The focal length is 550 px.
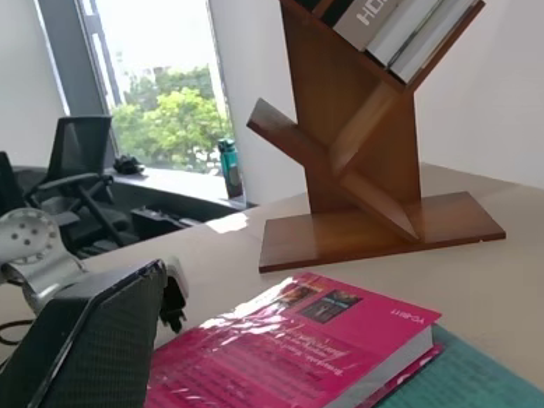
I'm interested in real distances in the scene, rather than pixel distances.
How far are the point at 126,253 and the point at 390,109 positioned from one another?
16.60 inches

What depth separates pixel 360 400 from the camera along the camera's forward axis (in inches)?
13.11

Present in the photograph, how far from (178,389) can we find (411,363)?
0.157 m

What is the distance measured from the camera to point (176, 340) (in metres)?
0.431

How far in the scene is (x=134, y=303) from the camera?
3.45 inches

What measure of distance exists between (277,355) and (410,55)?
342mm

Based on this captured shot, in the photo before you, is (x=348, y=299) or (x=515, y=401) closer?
(x=515, y=401)

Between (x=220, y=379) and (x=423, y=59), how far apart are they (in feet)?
1.238

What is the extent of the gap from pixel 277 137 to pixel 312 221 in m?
0.160

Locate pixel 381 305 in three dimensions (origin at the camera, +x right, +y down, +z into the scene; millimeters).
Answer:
(81, 76, 406)

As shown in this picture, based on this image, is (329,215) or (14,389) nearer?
(14,389)

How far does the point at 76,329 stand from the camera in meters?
0.071

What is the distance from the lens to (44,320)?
2.93 inches

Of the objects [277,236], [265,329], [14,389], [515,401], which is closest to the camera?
[14,389]

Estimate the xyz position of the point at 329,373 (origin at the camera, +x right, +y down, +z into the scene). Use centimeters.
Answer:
(3.6, 10.8, 34.6)

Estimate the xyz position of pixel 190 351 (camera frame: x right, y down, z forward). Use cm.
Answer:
(-6.0, 11.0, 41.1)

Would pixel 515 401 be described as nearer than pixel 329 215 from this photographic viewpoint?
Yes

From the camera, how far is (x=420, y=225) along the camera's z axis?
0.651 meters

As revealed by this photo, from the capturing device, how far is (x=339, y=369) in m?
0.347

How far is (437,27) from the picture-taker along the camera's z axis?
0.551 meters

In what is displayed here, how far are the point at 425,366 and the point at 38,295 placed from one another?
339 millimetres

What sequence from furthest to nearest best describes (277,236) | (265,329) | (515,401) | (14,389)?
(277,236)
(265,329)
(515,401)
(14,389)

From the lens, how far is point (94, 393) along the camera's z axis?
71mm
